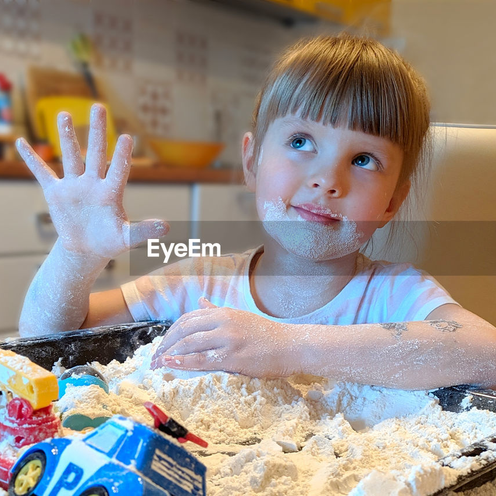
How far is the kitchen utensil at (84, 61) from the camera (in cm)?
225.4
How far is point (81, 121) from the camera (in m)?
2.055
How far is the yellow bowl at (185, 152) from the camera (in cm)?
224.6
